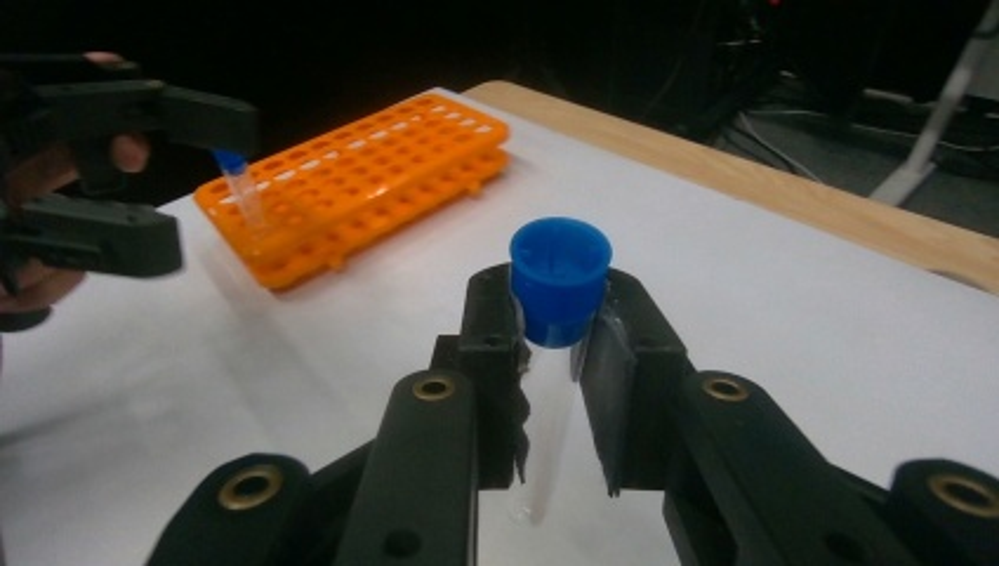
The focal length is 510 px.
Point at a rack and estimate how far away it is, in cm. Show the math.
Location: (364, 178)
Endpoints: (229, 244), (507, 126)
Apparent size = √((507 - 229)² + (244 - 126)²) = 302 px
Physical size ≈ 23.8 cm
Depth = focal length × physical size / apparent size = 510 × 23.8 / 302 = 40.2 cm
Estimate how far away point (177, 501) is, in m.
0.264
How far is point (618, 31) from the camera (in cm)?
147.4
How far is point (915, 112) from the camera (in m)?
1.719
